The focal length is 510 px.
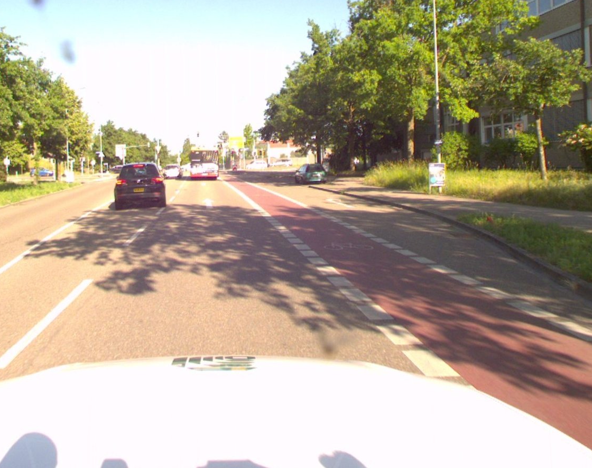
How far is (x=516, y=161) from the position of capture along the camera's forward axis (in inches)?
1297

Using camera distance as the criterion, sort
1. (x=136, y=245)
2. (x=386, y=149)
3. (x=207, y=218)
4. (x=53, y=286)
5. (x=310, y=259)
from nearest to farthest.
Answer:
(x=53, y=286), (x=310, y=259), (x=136, y=245), (x=207, y=218), (x=386, y=149)

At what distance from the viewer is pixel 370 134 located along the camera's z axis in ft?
156

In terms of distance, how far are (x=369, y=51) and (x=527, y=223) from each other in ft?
70.6

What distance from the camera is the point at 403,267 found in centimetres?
810

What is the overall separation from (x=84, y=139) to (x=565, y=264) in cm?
4335

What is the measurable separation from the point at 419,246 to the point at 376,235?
1401 mm

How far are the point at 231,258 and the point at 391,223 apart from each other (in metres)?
6.24

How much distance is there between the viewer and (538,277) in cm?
775

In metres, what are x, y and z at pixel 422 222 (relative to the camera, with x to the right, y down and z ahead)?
(3.06, -0.36, 13.96)

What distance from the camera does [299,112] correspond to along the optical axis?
130 feet

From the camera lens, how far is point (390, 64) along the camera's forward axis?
86.4 feet

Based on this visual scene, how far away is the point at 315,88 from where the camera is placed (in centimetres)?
3838

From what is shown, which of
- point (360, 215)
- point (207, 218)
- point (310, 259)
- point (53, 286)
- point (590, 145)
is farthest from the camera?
point (590, 145)

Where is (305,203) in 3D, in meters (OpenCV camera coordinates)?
(0.21, -1.18, 19.86)

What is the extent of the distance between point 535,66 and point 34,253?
1796 cm

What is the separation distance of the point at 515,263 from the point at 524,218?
4044 millimetres

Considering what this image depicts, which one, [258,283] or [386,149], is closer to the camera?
[258,283]

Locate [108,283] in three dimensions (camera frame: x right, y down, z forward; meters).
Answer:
(-2.48, 0.65, 6.51)

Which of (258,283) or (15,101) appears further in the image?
(15,101)

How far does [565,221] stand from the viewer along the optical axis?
1255 centimetres

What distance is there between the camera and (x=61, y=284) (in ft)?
21.2

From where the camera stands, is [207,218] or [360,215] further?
[360,215]
